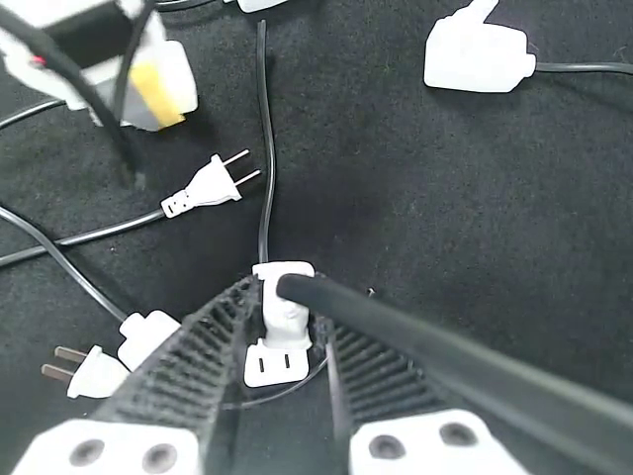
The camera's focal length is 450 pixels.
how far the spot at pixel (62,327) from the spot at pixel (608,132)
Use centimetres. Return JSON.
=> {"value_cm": 30.3}
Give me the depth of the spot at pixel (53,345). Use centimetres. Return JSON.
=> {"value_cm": 22.2}
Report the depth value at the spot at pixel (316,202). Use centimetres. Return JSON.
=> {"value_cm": 23.6}
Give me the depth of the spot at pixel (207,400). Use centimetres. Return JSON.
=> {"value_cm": 8.7}
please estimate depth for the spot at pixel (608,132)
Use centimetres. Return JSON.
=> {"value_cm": 24.5}
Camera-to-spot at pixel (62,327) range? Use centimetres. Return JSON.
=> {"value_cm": 22.3}
